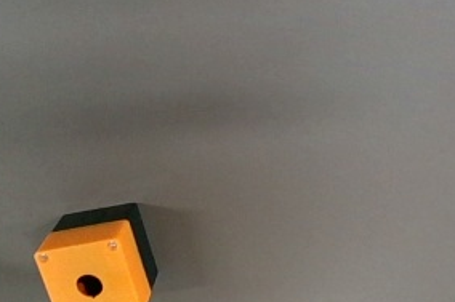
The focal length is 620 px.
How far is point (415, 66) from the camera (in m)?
0.52
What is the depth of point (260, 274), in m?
0.58
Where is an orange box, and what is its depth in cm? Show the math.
Location: (96, 264)
Edges: (41, 277), (152, 257)
Apparent span = sqrt((152 - 41)^2 + (277 - 257)^2) = 113 px
Physical span: about 9.2 cm
Depth = focal length * physical span / apparent span = 620 * 9.2 / 113 = 50.5 cm
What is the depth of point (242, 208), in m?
0.56
